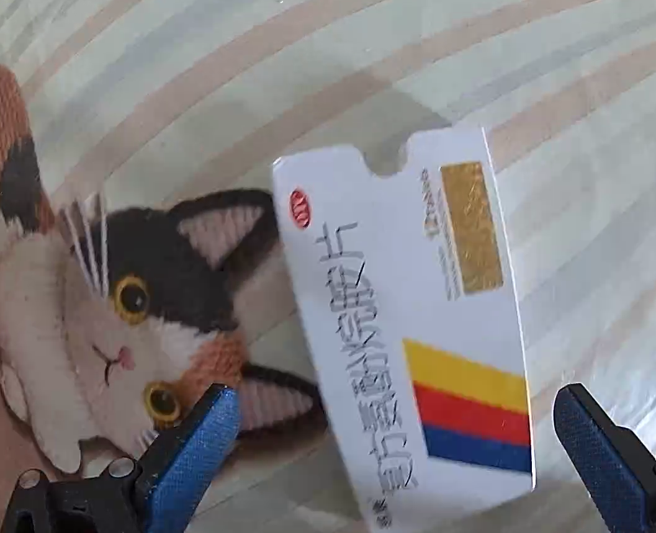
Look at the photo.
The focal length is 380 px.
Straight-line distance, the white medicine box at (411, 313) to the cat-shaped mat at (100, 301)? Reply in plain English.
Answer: roughly 4.4 in
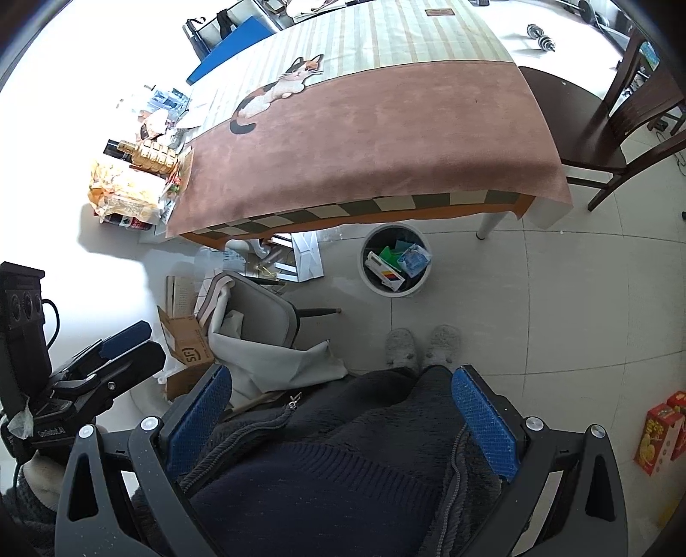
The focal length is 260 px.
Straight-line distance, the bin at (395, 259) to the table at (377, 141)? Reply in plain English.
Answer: roughly 19.4 in
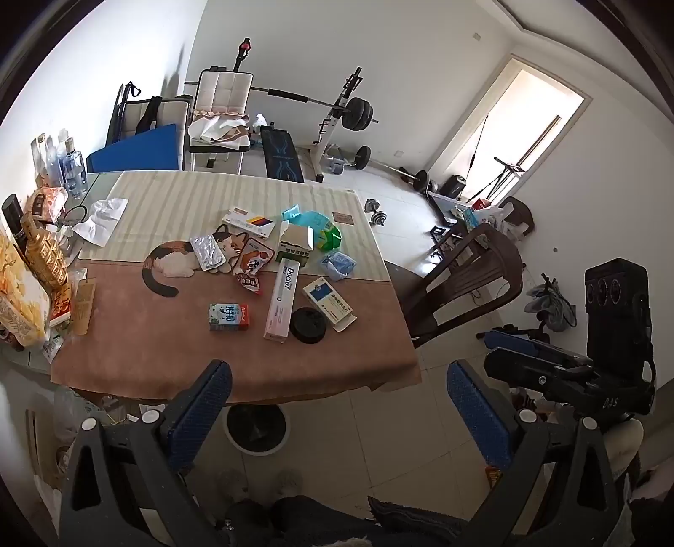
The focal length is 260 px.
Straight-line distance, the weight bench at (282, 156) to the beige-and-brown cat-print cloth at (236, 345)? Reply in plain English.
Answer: roughly 71.4 in
